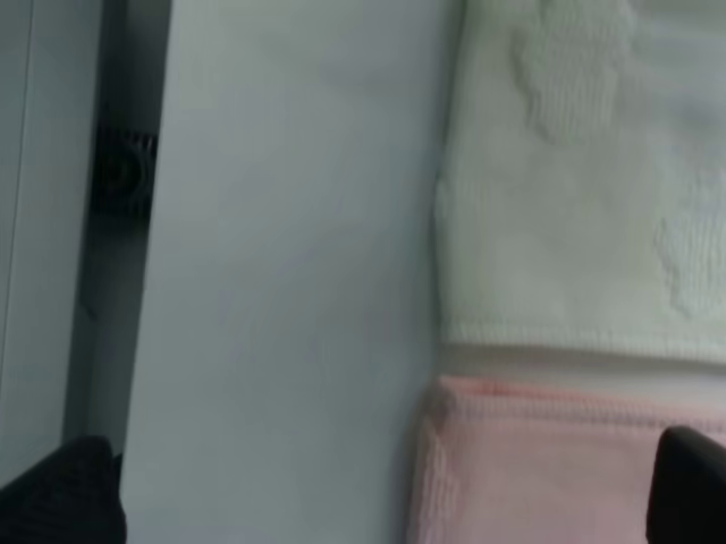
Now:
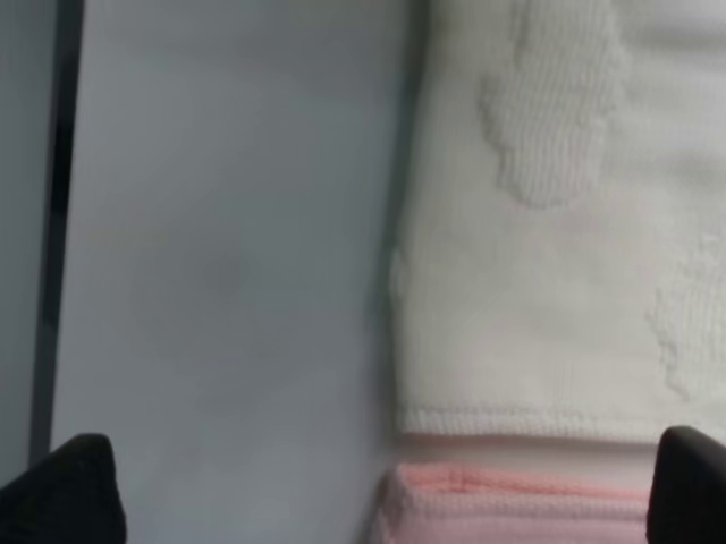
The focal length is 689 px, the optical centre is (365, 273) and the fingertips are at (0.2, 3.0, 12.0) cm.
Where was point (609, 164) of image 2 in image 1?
[619, 109]
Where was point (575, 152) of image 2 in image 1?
[591, 97]
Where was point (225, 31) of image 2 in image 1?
out of view
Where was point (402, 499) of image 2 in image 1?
[446, 400]
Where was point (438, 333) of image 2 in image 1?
[477, 254]
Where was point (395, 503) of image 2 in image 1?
[439, 406]
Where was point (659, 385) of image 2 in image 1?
[665, 305]
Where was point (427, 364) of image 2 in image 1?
[467, 282]
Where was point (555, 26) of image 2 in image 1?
out of view
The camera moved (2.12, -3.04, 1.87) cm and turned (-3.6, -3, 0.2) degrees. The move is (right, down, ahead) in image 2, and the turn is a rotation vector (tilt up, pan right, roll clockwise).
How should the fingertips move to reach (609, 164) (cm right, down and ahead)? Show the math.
Same point in image 1: (619, 109)
Lens distortion: small
Without the rotation = (619, 109) rotated by (3.6, 3, -0.2) degrees = (665, 57)
Parallax in y = 57 − 164 = -107 px
Pixels from centre = 57 − 273 = -216 px
Depth = (focal length × move down − pixels from centre × move ahead) ÷ parallax = (689 × (-3.04) − (-216) × 1.87) ÷ (-107) = (-2094.56 − (-403.92)) ÷ (-107) = -1690.64 ÷ (-107) = 15.8 cm
Right of the camera = (x − centre x) × depth ÷ focal length = (609 − 365) × 15.8 ÷ 689 = 5.6 cm
Down from the camera = (y − centre y) × depth ÷ focal length = (164 − 273) × 15.8 ÷ 689 = -2.5 cm
From the fingertips = (right, down, depth) − fingertips = (5.6, -2.5, 15.8) − (0.2, 3.0, 12.0) = (5.4, -5.5, 3.8) cm
Is that point where the fingertips would close? no
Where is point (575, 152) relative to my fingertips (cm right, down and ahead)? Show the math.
Same point in image 1: (591, 97)
Lens distortion: small
Without the rotation = (591, 97) rotated by (3.6, 3, -0.2) degrees = (636, 45)
Parallax in y = 45 − 152 = -107 px
Pixels from centre = 45 − 273 = -228 px
Depth = (focal length × move down − pixels from centre × move ahead) ÷ parallax = (689 × (-3.04) − (-228) × 1.87) ÷ (-107) = (-2094.56 − (-426.36)) ÷ (-107) = -1668.2 ÷ (-107) = 15.6 cm
Right of the camera = (x − centre x) × depth ÷ focal length = (575 − 365) × 15.6 ÷ 689 = 4.8 cm
Down from the camera = (y − centre y) × depth ÷ focal length = (152 − 273) × 15.6 ÷ 689 = -2.7 cm
From the fingertips = (right, down, depth) − fingertips = (4.8, -2.7, 15.6) − (0.2, 3.0, 12.0) = (4.6, -5.7, 3.6) cm
Is that point where the fingertips would close? no
